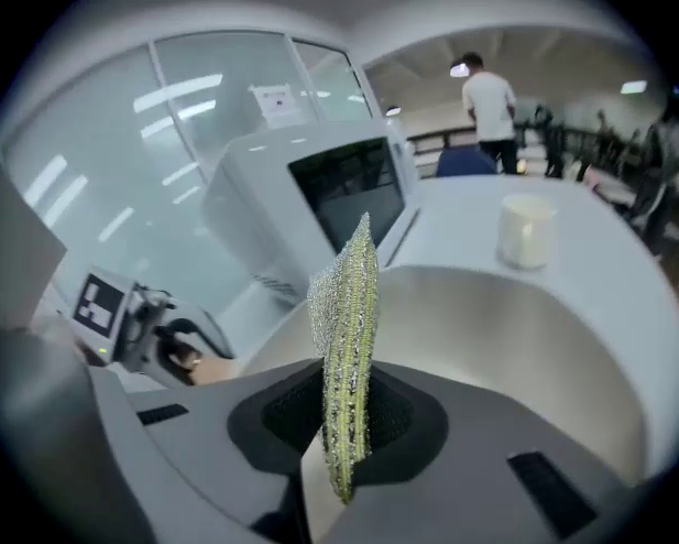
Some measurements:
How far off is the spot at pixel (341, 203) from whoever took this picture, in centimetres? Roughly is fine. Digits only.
20

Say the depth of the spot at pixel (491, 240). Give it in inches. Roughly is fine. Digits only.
10

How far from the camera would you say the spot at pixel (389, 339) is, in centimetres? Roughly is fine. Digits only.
18

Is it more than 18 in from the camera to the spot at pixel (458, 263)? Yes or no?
no

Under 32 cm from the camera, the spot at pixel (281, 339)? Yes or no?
yes

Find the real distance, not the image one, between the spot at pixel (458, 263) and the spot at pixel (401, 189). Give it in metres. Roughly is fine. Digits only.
0.20

